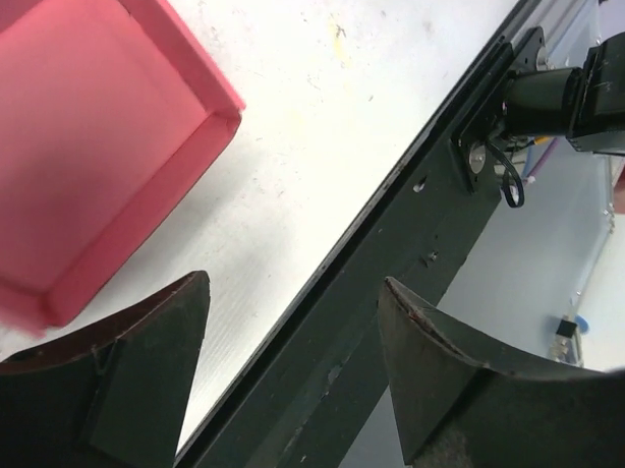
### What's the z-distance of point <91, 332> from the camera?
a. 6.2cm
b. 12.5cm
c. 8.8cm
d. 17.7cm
c. 8.8cm

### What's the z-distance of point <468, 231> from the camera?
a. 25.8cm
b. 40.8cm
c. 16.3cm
b. 40.8cm

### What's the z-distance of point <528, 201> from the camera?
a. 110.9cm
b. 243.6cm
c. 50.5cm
c. 50.5cm

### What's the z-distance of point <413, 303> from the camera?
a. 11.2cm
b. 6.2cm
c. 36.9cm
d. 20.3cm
a. 11.2cm

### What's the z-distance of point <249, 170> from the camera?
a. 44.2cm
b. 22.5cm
b. 22.5cm

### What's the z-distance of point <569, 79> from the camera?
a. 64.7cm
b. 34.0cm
b. 34.0cm

